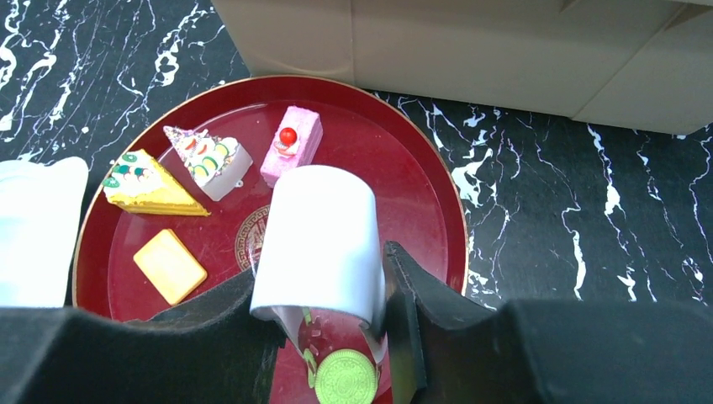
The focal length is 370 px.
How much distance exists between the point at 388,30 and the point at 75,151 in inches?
12.10

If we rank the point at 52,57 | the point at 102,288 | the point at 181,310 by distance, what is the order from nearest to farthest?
the point at 181,310
the point at 102,288
the point at 52,57

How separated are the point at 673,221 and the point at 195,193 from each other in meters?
0.410

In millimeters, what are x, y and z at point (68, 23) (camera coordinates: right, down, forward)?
(-313, -197, 391)

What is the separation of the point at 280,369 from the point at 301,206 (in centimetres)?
4.7

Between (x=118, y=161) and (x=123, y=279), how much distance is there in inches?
3.78

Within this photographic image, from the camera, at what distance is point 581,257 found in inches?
11.71

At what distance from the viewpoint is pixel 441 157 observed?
11.80 inches

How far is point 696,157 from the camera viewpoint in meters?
0.325

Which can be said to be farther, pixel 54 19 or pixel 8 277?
pixel 54 19

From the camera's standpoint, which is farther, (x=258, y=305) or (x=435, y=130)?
(x=435, y=130)

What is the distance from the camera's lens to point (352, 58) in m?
0.300

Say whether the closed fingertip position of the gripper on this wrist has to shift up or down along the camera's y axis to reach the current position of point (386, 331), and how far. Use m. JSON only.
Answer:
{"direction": "down", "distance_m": 0.023}

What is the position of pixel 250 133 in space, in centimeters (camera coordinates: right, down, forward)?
(-9.9, -6.7, 33.7)

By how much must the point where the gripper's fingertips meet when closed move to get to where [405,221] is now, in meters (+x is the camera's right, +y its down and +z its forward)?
(0.049, -0.004, 0.159)

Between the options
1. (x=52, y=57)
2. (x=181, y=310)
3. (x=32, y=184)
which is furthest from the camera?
(x=52, y=57)

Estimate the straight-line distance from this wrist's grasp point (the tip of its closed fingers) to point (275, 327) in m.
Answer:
0.056

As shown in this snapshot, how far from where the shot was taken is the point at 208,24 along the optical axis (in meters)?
0.387

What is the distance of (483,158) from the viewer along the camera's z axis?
0.329 m

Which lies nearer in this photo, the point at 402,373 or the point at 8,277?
the point at 402,373

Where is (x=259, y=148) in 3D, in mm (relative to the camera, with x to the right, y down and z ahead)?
(-89, -52, 332)

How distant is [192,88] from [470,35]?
26.6 centimetres

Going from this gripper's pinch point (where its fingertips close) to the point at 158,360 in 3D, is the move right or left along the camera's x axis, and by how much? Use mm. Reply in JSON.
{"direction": "left", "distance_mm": 18}

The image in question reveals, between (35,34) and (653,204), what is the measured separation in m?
0.632

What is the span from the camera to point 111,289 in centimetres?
29.2

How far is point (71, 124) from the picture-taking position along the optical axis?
0.349 m

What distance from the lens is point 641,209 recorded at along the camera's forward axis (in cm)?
31.0
